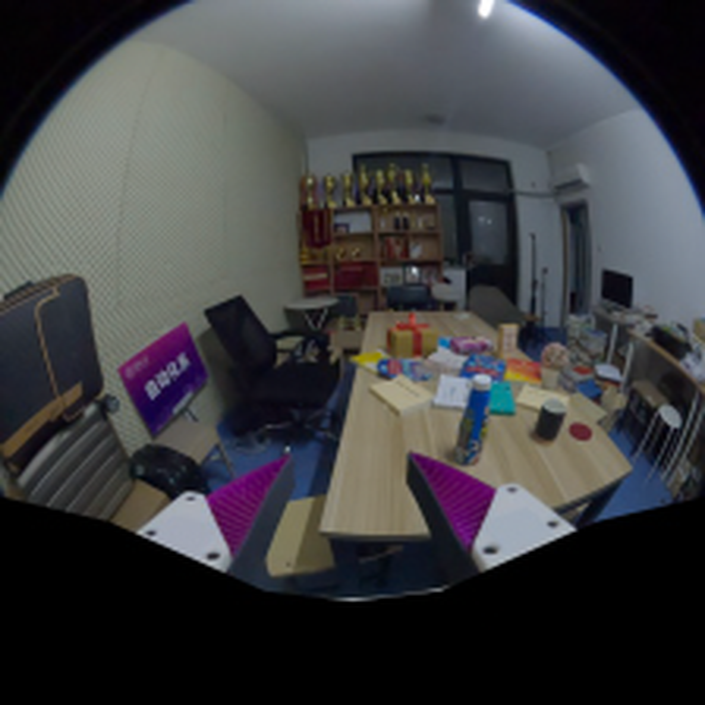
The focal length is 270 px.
Question: Give a pixel on the long wooden table, and its distance along the optical axis in feet.
Answer: x=388, y=464, 2.0 ft

Question: Can you see the purple sign?
Answer: yep

Question: Let me know the depth of point x=470, y=184. Give it in feet.
Answer: about 10.5 ft

Question: Give the pixel coordinates of the blue bottle.
Answer: x=476, y=417

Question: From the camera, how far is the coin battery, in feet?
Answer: no coin battery in this image

Question: How long would a straight line from the dark cup located at x=549, y=423 to point x=297, y=319 be, in feet?
Answer: about 9.7 ft

